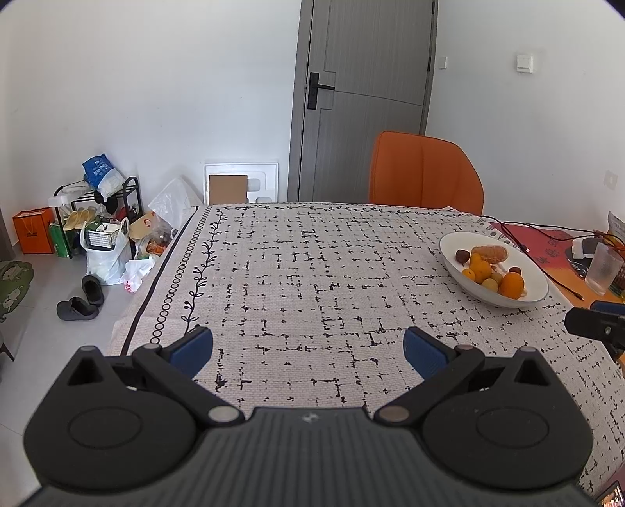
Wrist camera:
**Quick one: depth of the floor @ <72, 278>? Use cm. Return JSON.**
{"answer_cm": 142.5}

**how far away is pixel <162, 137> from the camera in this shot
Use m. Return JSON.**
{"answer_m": 1.539}

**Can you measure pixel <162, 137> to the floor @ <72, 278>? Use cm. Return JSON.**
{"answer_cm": 109.9}

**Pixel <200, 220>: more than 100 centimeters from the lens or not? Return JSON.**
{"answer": false}

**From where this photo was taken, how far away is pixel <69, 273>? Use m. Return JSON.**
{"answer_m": 1.460}

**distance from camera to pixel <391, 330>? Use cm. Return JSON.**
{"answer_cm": 32.0}

